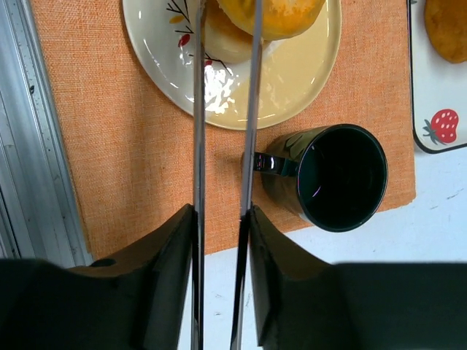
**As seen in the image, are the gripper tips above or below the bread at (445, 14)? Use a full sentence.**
The gripper tips appear below the bread at (445, 14) in the image.

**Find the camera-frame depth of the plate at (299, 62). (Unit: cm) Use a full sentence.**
The distance between the lens and the plate at (299, 62) is 28.7 centimetres.

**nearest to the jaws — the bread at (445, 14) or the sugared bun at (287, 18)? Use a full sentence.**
Given the bread at (445, 14) and the sugared bun at (287, 18), the closer one to the gripper is the sugared bun.

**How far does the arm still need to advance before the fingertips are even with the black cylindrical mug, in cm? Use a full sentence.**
Measured along the approach axis, the fingertips are short of the black cylindrical mug by 12.1 centimetres.

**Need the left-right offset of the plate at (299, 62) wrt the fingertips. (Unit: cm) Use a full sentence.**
The horizontal offset in the image from the tool tip to the plate at (299, 62) is 7.1 centimetres to the right.

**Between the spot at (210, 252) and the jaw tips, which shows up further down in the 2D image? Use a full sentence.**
The spot at (210, 252) is further down in the 2D image.

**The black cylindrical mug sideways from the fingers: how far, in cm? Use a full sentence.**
To line the gripper up with the black cylindrical mug, it needs to move 10.5 centimetres to the right.

